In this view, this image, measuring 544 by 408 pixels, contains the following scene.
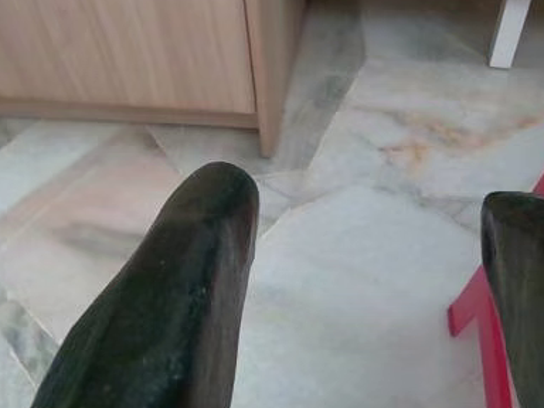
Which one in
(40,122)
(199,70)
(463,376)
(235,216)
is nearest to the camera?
(235,216)

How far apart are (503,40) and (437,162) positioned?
0.26 meters

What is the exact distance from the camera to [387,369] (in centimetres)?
64.9

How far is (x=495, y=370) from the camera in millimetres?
519

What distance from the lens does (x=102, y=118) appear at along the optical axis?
877 millimetres

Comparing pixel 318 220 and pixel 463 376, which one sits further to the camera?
pixel 318 220

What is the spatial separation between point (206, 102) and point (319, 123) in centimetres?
19.6

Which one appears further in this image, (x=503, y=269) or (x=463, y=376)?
(x=463, y=376)

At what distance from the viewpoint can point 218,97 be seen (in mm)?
775

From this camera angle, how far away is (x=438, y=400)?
62.4 cm

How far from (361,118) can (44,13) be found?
1.530 feet

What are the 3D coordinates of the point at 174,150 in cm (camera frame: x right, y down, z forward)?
(-14.3, -8.0, 87.6)

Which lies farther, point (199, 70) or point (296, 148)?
point (296, 148)

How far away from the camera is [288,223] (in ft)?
2.57

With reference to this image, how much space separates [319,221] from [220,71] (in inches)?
9.30

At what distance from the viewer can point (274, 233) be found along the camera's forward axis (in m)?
0.77

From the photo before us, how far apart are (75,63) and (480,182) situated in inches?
22.60

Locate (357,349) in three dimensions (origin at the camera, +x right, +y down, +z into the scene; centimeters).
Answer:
(9.9, 16.6, 66.7)

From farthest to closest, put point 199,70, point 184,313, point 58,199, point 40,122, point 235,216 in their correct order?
point 40,122 → point 58,199 → point 199,70 → point 235,216 → point 184,313

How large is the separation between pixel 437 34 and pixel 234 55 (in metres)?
0.49

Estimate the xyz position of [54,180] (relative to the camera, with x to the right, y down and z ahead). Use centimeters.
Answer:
(-30.7, -3.4, 85.3)

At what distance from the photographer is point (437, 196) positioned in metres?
0.80

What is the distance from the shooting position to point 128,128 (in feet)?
2.99
